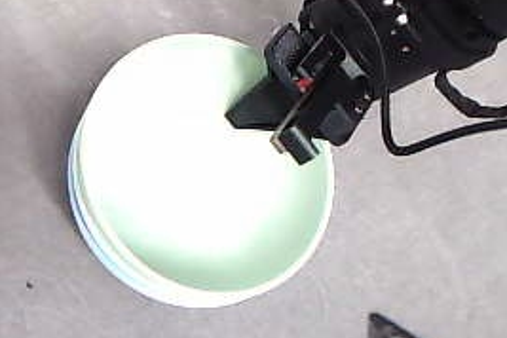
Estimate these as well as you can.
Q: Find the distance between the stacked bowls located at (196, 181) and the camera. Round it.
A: The range from the camera to the stacked bowls located at (196, 181) is 46 cm.
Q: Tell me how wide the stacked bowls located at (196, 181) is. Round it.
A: For the stacked bowls located at (196, 181), the width is 11 cm.
